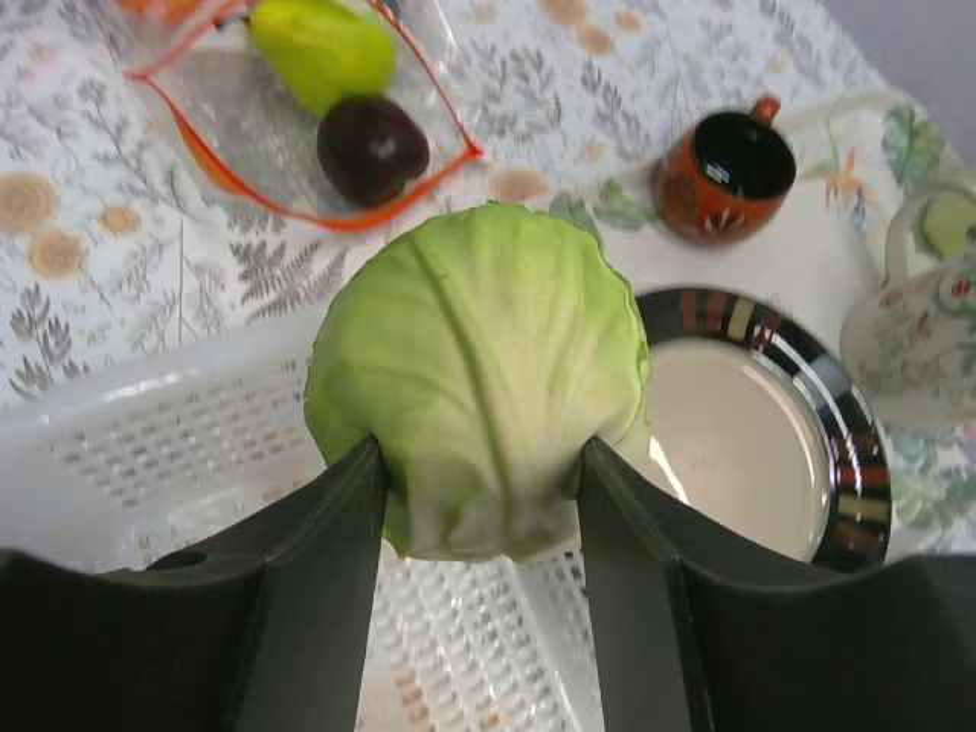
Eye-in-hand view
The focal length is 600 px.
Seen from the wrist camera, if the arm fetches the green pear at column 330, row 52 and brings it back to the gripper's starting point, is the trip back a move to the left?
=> no
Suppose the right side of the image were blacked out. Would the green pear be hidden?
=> no
